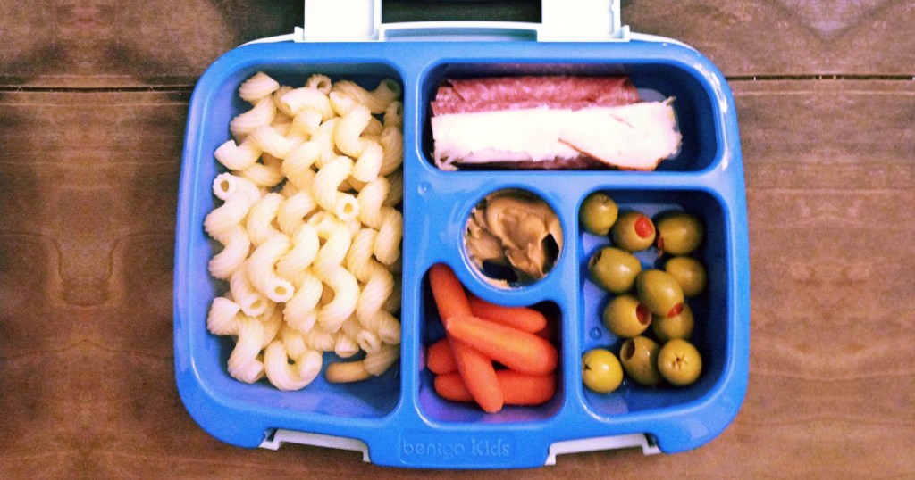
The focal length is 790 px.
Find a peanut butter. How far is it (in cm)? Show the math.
Pixel: (515, 234)
Opposite edges: (470, 216), (558, 252)
Size in pixels = √((558 - 470)² + (252 - 216)²) = 95 px
Actual size ≈ 3.6 cm
Distance = focal length · actual size / size in pixels = 790 · 3.6 / 95 = 29.9 cm
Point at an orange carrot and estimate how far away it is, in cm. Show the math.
Pixel: (464, 353)
Opposite edges: (436, 263), (493, 411)
Size in pixels = √((493 - 436)² + (411 - 263)²) = 159 px
Actual size ≈ 5.9 cm
Distance = focal length · actual size / size in pixels = 790 · 5.9 / 159 = 29.3 cm
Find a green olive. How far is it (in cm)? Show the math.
Pixel: (613, 268)
Opposite edges: (587, 262), (637, 274)
Size in pixels = √((637 - 587)² + (274 - 262)²) = 51 px
Actual size ≈ 1.9 cm
Distance = focal length · actual size / size in pixels = 790 · 1.9 / 51 = 29.4 cm
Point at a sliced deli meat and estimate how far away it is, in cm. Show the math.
Pixel: (549, 124)
Opposite edges: (432, 120), (678, 130)
Size in pixels = √((678 - 432)² + (130 - 120)²) = 246 px
Actual size ≈ 9.3 cm
Distance = focal length · actual size / size in pixels = 790 · 9.3 / 246 = 29.9 cm
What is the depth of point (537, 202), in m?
0.30
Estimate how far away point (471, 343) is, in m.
0.29
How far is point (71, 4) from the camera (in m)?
0.33
